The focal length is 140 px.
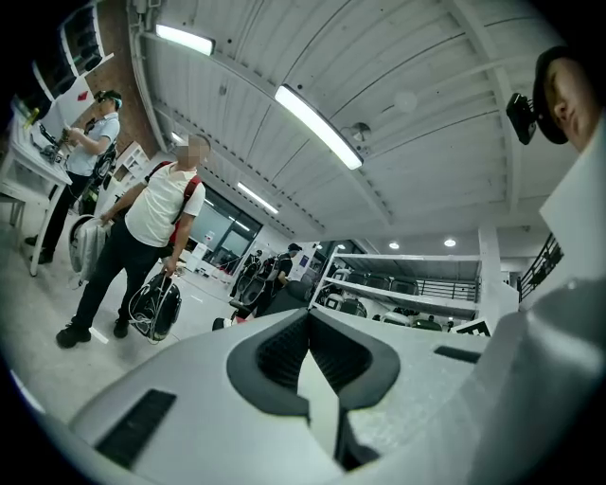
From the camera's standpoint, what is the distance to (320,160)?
2028mm

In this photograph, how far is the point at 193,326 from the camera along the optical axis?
136.5cm

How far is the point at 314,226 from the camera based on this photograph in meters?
3.821

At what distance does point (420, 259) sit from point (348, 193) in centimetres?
159.1

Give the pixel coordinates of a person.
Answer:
(155, 213)

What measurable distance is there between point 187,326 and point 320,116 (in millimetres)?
2734

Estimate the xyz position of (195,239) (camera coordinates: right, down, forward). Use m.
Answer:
(-3.272, -0.004, 3.681)

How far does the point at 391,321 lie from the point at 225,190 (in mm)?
5130

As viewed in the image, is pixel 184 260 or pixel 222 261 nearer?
pixel 184 260

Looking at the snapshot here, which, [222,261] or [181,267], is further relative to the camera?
[222,261]

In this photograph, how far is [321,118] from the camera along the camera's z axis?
3.693ft

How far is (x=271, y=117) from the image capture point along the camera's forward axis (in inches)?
65.03

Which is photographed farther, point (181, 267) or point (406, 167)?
point (181, 267)

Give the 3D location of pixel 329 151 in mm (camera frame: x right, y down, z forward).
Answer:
(315, -1098, 1596)

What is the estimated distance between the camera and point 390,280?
1.465 metres

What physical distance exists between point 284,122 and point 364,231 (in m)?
2.501

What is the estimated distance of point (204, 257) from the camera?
3817 mm

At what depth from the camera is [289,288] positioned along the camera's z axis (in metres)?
1.464
